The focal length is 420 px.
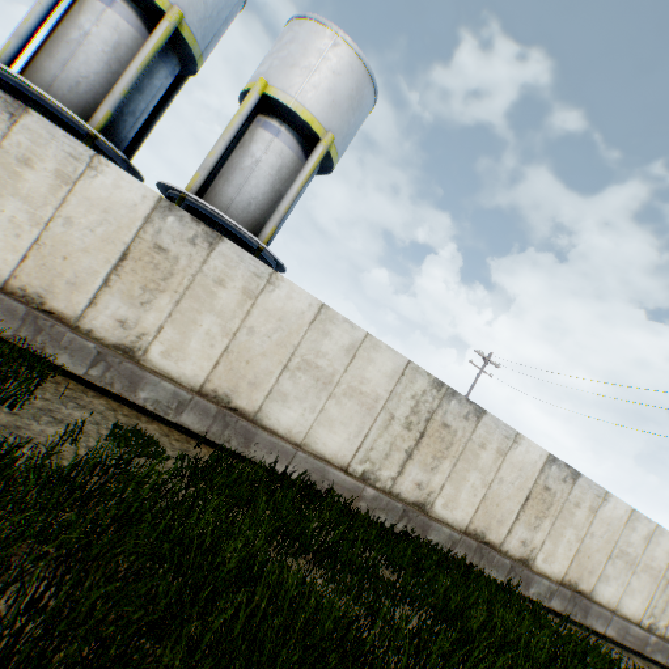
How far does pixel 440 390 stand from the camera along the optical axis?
988 centimetres

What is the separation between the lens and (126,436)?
6.62m

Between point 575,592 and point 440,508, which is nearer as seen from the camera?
point 440,508

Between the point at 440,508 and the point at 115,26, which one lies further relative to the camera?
the point at 115,26

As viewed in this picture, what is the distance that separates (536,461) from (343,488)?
5.30 m

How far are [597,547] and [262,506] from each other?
1056 centimetres

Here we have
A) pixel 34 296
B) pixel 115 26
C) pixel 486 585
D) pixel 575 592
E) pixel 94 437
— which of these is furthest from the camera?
pixel 115 26

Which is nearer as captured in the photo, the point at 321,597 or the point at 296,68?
the point at 321,597

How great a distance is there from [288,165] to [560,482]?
13.3 metres

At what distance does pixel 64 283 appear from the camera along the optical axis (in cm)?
803

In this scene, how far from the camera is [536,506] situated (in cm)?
1068

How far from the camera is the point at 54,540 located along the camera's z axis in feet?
12.2

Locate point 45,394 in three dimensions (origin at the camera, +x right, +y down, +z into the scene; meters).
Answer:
(-4.48, 0.96, 6.87)

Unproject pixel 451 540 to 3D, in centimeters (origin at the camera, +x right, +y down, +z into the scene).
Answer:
(293, 517, 1007)

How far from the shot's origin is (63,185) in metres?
7.97

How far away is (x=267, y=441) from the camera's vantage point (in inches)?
351

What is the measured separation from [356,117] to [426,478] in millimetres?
13111

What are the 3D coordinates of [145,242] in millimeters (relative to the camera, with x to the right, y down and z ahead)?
(-3526, -1700, 8308)

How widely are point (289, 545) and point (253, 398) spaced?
3.57 metres

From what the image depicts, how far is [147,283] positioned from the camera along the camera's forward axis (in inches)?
328

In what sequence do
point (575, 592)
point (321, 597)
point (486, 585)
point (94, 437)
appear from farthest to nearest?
point (575, 592) > point (486, 585) > point (94, 437) > point (321, 597)

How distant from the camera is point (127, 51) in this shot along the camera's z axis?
13.9 metres

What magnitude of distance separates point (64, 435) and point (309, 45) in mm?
14587
